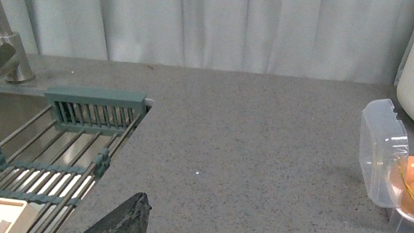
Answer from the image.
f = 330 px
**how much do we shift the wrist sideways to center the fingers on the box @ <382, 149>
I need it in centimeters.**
Right: 11.7 centimeters

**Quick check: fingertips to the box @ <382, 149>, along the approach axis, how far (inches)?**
Approx. 7.5 inches

